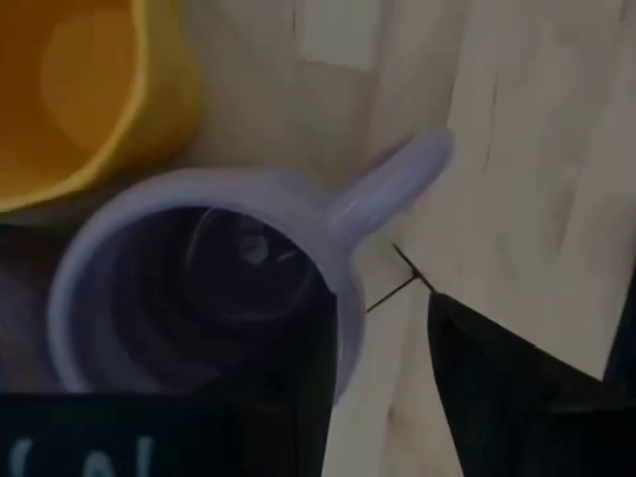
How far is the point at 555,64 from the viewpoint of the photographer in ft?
0.808

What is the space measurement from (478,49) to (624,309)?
202 mm

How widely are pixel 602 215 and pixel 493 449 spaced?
0.846ft

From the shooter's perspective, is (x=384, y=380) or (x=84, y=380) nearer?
(x=84, y=380)

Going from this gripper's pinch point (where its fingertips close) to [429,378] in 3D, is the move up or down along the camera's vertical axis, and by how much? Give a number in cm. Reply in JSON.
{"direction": "down", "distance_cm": 7.3}

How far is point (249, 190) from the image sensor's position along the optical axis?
0.112 metres

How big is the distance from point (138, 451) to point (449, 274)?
0.254 m

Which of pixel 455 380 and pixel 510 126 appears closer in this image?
pixel 455 380

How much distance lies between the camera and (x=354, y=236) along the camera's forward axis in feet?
0.398

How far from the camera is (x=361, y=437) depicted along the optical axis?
0.935ft

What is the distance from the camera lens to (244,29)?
23.7 cm

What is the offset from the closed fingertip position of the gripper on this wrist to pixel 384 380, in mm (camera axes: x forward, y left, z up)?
(170, -25, -74)

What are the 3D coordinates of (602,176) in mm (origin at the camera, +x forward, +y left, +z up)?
(262, -183, 40)

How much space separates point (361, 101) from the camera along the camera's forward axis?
0.810 feet

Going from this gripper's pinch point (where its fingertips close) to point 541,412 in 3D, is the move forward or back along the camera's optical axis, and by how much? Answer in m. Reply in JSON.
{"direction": "back", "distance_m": 0.054}

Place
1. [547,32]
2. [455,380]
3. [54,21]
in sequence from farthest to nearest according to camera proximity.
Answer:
[547,32] > [54,21] > [455,380]

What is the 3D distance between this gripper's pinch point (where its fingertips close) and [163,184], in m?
0.066

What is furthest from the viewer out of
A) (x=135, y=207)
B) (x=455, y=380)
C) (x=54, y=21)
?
(x=54, y=21)

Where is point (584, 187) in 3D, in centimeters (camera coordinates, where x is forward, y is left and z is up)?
(26.3, -17.2, 3.3)

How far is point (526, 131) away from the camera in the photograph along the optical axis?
0.254 metres

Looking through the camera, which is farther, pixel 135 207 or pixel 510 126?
pixel 510 126

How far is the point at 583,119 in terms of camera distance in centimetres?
25.4

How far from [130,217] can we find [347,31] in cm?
18.0

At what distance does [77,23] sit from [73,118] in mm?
41

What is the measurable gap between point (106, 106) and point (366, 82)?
0.440 ft

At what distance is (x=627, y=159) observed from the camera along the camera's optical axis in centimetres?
26.0

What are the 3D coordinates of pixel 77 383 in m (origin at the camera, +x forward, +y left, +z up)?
(0.121, 0.065, -0.039)
